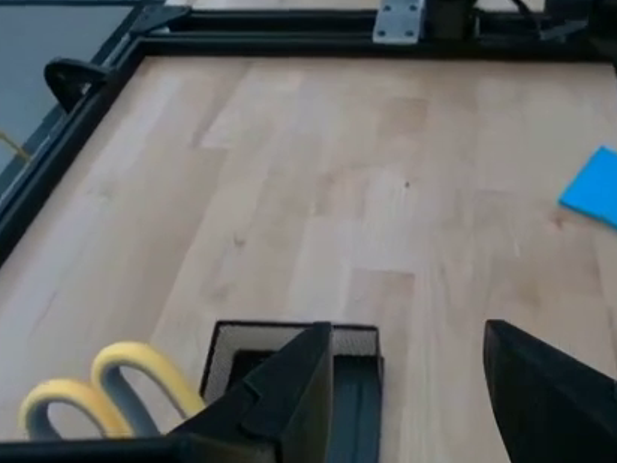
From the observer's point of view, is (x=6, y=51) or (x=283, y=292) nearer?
(x=283, y=292)

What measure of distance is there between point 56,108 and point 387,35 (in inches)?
77.43

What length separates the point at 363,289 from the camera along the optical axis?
0.366 metres

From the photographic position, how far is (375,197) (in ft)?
1.384

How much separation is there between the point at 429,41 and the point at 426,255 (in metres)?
0.273

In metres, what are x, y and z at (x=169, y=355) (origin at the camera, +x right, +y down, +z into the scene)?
(-0.098, 0.090, 0.359)

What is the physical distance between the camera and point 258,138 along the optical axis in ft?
1.621

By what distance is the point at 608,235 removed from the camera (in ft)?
1.174

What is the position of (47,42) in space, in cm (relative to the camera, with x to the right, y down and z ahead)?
(-123.3, -89.7, 249.5)

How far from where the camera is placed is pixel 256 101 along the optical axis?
0.531 meters

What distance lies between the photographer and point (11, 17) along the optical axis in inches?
106.53

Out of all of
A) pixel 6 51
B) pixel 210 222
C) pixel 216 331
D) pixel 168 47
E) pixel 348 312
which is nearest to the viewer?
pixel 216 331

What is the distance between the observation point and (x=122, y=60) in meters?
0.585

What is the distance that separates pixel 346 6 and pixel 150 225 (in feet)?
1.227

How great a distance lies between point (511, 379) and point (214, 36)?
0.591 metres

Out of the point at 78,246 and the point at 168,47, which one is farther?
the point at 168,47

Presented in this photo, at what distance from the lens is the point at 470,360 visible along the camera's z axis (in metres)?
0.316

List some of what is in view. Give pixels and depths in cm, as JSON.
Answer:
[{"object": "tray", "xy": [358, 390], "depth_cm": 31.4}]
